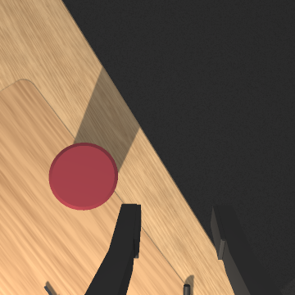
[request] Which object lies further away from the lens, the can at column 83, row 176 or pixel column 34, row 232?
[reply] Pixel column 34, row 232 is deeper.
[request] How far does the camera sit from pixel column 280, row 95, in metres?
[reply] Somewhere near 1.525 m.
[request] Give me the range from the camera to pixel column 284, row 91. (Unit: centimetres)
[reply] It's roughly 153.2 cm from the lens.
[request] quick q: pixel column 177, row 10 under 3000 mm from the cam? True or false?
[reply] true
